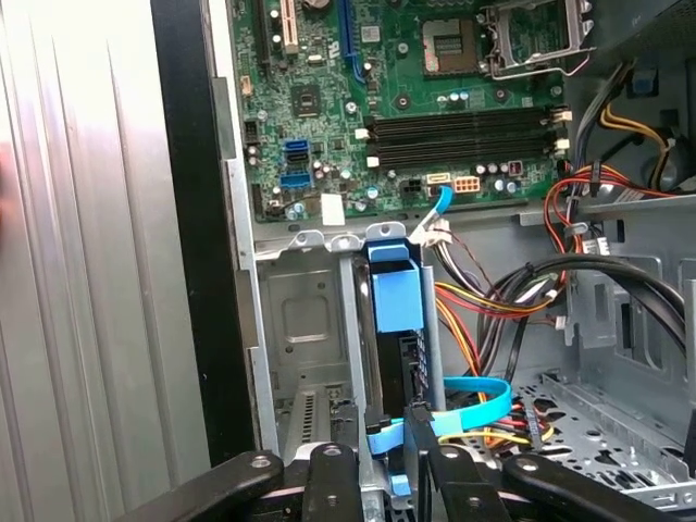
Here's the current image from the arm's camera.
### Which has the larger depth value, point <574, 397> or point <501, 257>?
Point <501, 257>, it's more distant.

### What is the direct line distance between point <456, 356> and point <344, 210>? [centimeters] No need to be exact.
About 15 cm, straight-line.

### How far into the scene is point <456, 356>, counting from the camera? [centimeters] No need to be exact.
35 cm, roughly.

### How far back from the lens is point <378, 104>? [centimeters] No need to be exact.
It's roughly 32 cm from the lens.

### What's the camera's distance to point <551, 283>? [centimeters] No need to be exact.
31 cm.

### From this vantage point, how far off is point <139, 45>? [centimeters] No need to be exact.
Point <139, 45> sits about 33 cm away.

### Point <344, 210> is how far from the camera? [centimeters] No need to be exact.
Approximately 33 cm.

